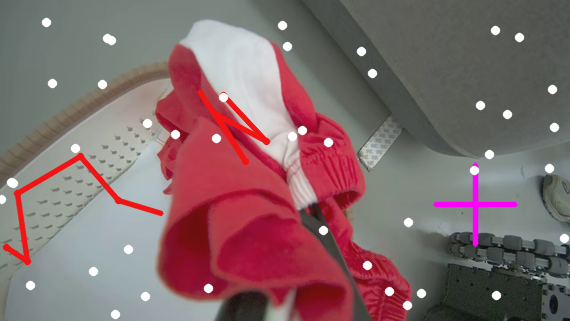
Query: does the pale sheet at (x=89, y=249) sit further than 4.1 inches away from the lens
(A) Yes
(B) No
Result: A
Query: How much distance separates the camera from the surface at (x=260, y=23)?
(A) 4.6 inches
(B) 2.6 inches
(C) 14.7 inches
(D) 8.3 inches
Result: C
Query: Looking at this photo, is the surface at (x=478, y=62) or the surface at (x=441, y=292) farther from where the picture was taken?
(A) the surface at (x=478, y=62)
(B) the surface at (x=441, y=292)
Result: B
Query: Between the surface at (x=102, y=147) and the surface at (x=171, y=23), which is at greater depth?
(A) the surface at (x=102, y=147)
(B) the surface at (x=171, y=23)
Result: B
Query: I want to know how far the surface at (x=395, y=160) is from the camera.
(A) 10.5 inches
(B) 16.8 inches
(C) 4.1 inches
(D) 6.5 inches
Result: B
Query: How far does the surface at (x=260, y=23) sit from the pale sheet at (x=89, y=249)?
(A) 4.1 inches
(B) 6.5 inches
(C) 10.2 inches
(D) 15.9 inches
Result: D
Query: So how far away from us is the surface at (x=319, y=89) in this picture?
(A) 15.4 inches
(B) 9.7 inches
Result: A
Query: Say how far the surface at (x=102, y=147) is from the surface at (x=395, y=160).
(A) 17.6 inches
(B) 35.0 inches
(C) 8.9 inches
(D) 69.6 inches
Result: A
